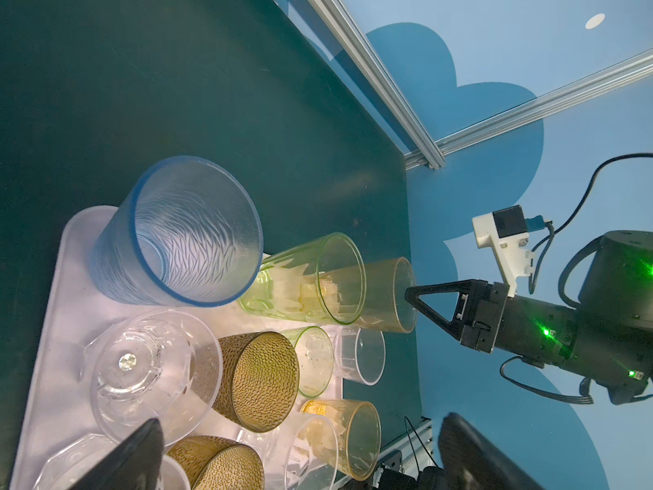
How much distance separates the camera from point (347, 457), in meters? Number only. 0.310
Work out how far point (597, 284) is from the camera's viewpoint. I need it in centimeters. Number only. 25.8
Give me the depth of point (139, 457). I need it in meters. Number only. 0.067
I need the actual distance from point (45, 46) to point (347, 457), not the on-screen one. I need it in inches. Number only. 18.4
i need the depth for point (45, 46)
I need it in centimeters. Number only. 21.4
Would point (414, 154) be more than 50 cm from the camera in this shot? Yep
